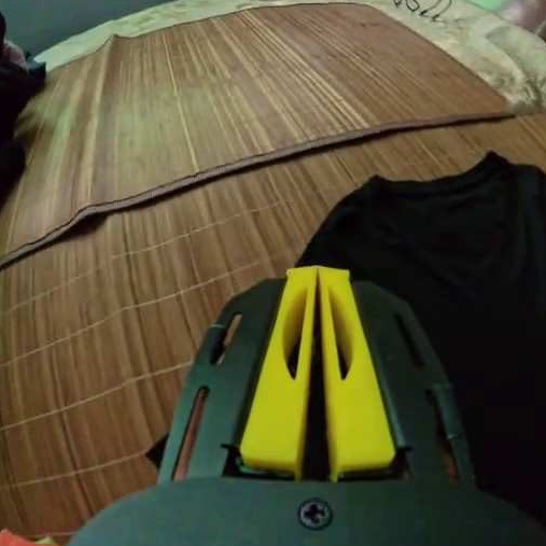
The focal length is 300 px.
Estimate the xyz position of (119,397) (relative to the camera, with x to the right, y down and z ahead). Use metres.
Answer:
(-0.150, 0.116, 0.258)

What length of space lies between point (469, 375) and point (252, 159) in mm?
350

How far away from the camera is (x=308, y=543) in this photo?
4.0 cm

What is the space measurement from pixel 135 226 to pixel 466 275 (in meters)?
0.381

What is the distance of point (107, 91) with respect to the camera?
49.5 centimetres

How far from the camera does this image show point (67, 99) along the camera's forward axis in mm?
512

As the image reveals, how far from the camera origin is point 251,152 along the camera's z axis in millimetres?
381

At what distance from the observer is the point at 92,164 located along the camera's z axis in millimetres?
382

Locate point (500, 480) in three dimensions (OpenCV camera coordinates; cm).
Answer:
(20.6, 19.8, 19.0)

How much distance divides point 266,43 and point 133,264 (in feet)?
1.824

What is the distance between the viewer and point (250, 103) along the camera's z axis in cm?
43.6

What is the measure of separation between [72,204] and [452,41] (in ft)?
3.149

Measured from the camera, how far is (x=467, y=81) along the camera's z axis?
19.33 inches

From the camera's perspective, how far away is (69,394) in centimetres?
26.0

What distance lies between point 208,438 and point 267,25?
2.815ft

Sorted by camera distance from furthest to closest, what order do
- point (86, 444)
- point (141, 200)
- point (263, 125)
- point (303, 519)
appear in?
point (263, 125) > point (141, 200) > point (86, 444) > point (303, 519)

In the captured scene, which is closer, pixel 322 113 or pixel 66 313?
pixel 66 313

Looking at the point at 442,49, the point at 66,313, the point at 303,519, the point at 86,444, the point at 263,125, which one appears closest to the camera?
the point at 303,519

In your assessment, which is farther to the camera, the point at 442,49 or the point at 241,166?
the point at 442,49

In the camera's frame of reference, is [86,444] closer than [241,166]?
Yes

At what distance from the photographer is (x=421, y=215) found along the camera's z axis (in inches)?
12.71

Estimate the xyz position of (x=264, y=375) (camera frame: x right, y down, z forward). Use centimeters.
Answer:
(-0.3, 2.7, 7.8)

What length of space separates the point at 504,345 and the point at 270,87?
504 millimetres
